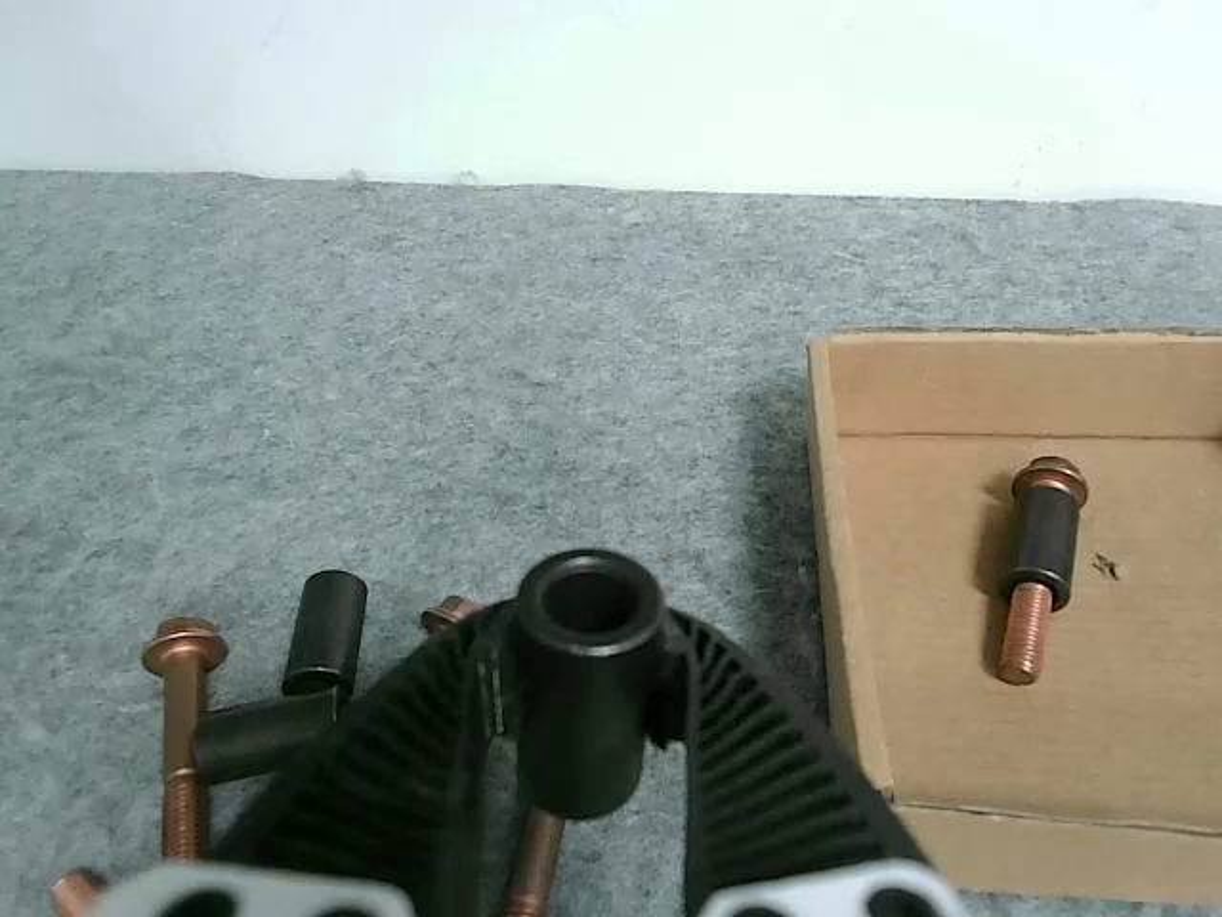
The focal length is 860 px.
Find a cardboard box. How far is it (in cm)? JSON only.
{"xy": [1072, 784], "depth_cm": 20.1}
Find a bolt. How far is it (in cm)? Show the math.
Position in the image: (188, 648)
Edge pixels: (163, 854), (188, 617)
Size in pixels = sqrt((188 - 163)^2 + (854 - 617)^2) = 238 px
Real size: about 6.1 cm
Depth = focal length * real size / size in pixels = 860 * 6.1 / 238 = 22.0 cm
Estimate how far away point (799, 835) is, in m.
0.08
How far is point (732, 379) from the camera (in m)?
0.32
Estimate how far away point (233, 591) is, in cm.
25.9
